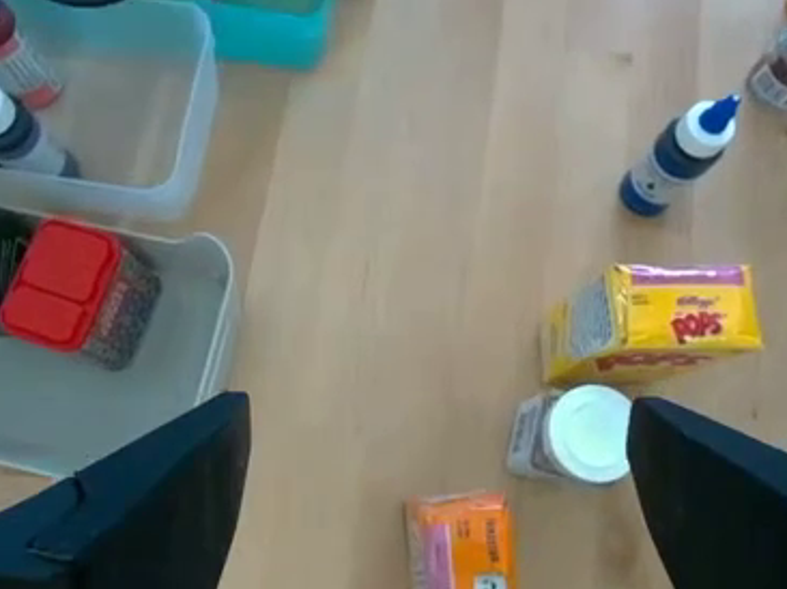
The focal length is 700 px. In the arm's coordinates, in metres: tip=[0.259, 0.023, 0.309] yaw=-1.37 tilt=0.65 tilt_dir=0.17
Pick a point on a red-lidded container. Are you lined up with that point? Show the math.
Red-lidded container: pixel (61, 282)
Where the gripper would land if lowered straight down: (380, 494)
Error right in the image ≈ -0.167 m
Error up in the image ≈ 0.103 m
Image right, in the arm's axes = (cos(yaw), sin(yaw)) = (cos(-1.37), sin(-1.37)) = (0.199, -0.980)
Image up, in the arm's axes = (-sin(yaw), cos(yaw)) = (0.980, 0.199)
Move = error right × image right + error up × image up = -0.167 × (0.199, -0.980) + 0.103 × (0.980, 0.199) = (0.068, 0.184) m
Goal = tip + move = (0.259, 0.023) + (0.068, 0.184) = (0.327, 0.207) m
Distance to move = √(0.068² + 0.184²) = 0.196 m
Lined up (within 0.02 m)? 0.196 ≥ 0.02, so no
